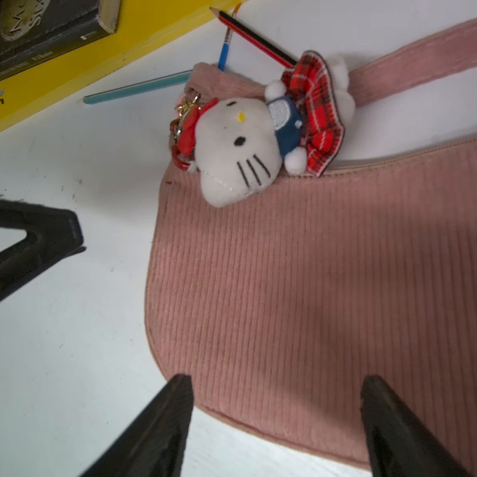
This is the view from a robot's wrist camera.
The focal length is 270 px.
Relative to the small white cat-faced plush decoration at pixel (251, 136), where is the dusty-pink ribbed half-moon bag at pixel (452, 269) along the camera's left/right, up/down and forward/back axes?
right by 9.1 cm, then down by 6.0 cm, then back by 1.3 cm

Which way along the left-right axis of the frame is the hand from the black book at pixel (28, 30)?
right

does moving the dusty-pink ribbed half-moon bag at pixel (452, 269) to the black book at pixel (28, 30) mean bringing it closer to the camera or farther from the camera?
farther

As seen in the frame, should the black book at pixel (28, 30) be carried up or down to reach the small white cat-faced plush decoration at pixel (251, 136)?
down

